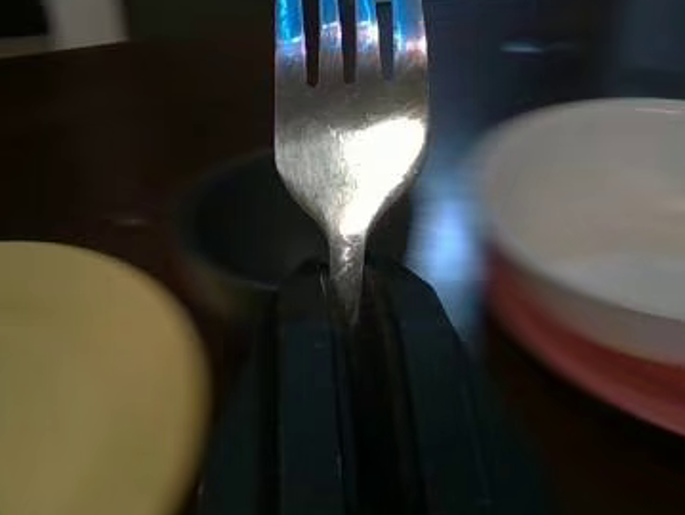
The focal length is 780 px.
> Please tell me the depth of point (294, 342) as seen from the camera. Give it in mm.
82
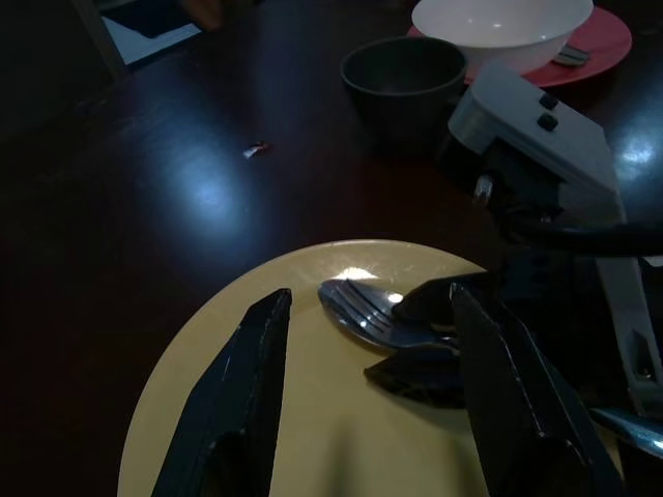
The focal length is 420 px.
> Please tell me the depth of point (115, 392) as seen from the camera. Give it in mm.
224
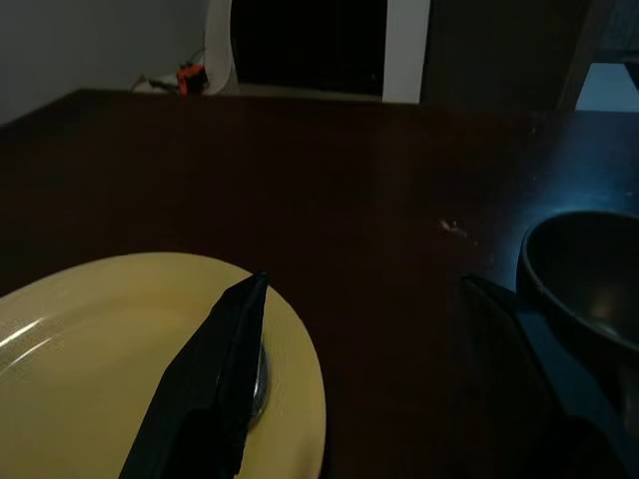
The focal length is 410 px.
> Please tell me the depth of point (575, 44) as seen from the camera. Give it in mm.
1163
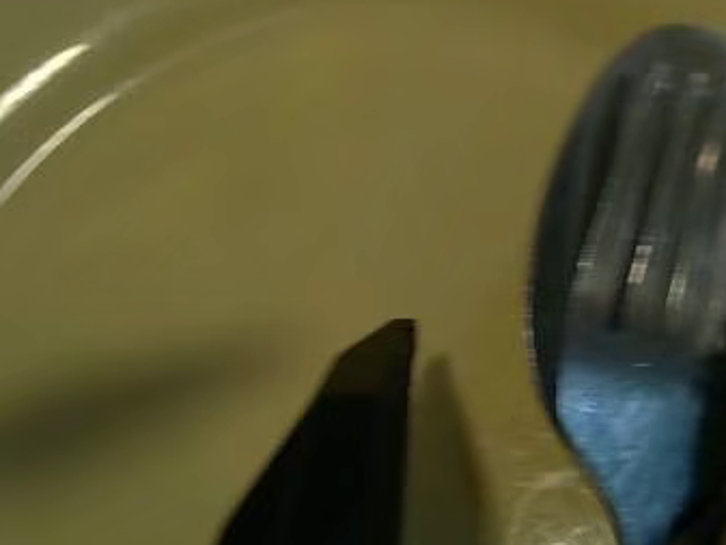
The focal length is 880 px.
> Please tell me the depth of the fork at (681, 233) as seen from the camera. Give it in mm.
101
